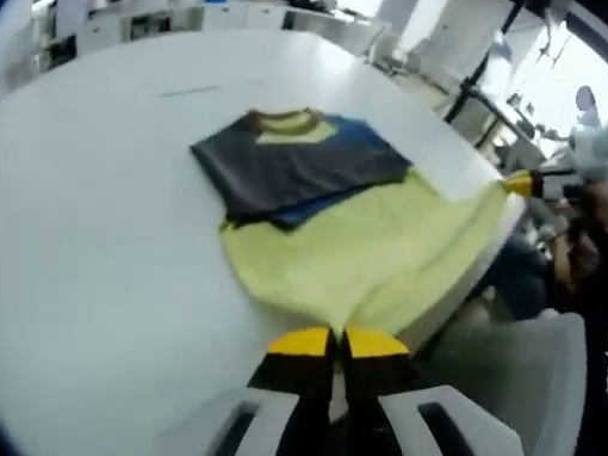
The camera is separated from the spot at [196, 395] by 16 centimetres.
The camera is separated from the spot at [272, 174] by 32 centimetres.
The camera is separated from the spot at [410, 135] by 51 centimetres.
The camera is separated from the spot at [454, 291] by 28 centimetres.
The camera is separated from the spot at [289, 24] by 274 centimetres.
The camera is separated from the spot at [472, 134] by 181 centimetres.
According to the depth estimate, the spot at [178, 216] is 26 centimetres from the camera.
